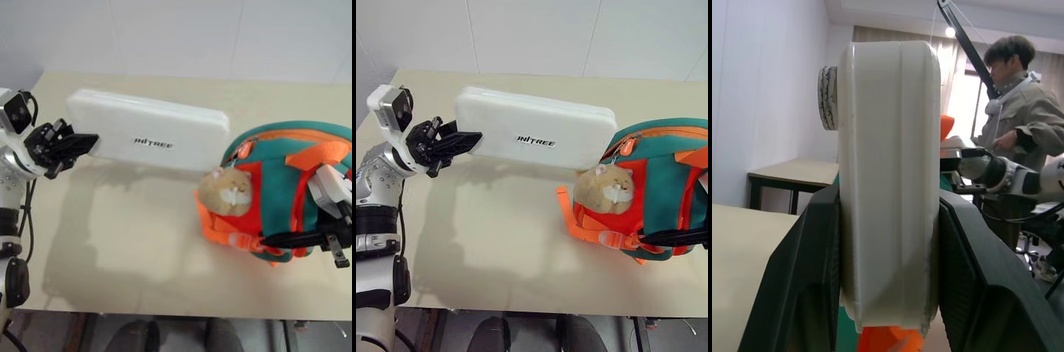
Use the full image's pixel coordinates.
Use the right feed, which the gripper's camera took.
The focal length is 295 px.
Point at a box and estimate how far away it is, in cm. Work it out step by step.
Location: (886, 181)
Edge pixels: (888, 42), (888, 325)
Apparent size = 325 - 42 = 283 px
True size ≈ 7.4 cm
Depth = focal length × true size / apparent size = 295 × 7.4 / 283 = 7.7 cm
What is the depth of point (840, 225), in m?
0.076
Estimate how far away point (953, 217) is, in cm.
7.0
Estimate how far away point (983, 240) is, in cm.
6.3
